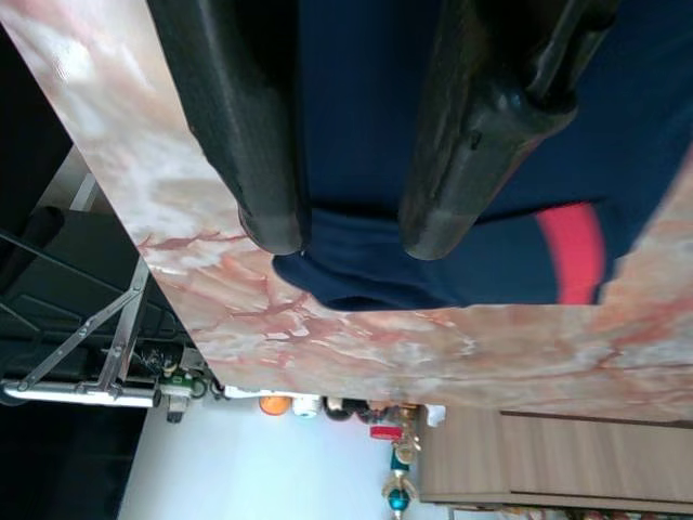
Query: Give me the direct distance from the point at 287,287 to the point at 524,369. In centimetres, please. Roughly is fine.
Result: 36 centimetres
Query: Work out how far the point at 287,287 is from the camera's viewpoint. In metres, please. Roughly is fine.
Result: The point at 287,287 sits about 0.38 metres away.
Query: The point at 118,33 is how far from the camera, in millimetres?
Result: I'd estimate 180 millimetres.
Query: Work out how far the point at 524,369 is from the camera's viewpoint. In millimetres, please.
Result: It's 566 millimetres away.
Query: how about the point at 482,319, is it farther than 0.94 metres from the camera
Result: no
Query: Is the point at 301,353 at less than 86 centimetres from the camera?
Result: yes
